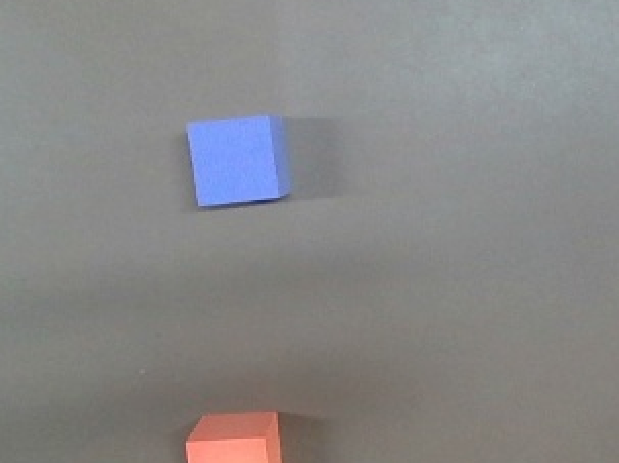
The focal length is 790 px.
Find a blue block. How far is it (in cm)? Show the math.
Position in the image: (237, 156)
Opposite edges: (234, 120), (244, 203)
Span in pixels = √((244 - 234)² + (203 - 120)²) = 84 px
Physical span ≈ 6.0 cm
Distance from the camera = focal length × physical span / span in pixels = 790 × 6.0 / 84 = 56.4 cm
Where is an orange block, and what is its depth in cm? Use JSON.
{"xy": [233, 447], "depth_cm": 60.8}
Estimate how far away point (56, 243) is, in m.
0.641
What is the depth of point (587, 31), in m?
0.609
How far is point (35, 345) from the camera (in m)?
0.656
